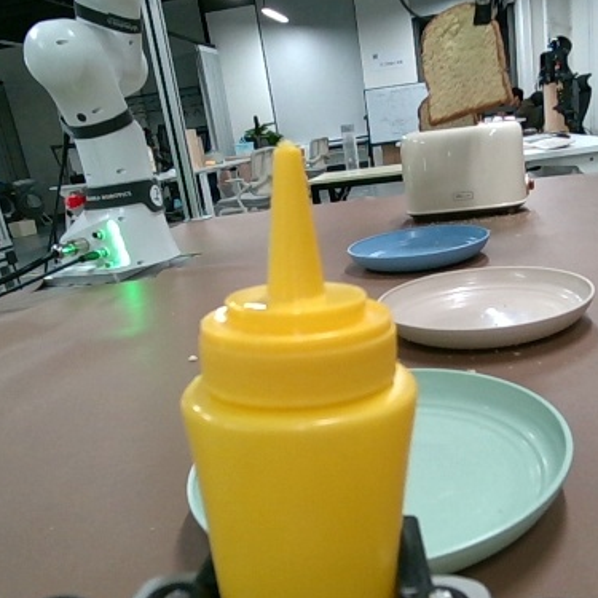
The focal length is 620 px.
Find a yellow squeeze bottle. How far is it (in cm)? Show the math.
Pixel: (302, 402)
Endpoints: (185, 424), (412, 424)
Size in the image = 412 − 185 = 227 px
Actual size ≈ 3.9 cm
Distance from the camera = focal length × actual size ÷ size in the image = 620 × 3.9 ÷ 227 = 10.7 cm
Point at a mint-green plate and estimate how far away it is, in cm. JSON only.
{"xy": [493, 447], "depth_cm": 34.4}
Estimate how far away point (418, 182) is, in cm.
118.3
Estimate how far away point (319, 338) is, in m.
0.098
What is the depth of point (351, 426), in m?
0.099
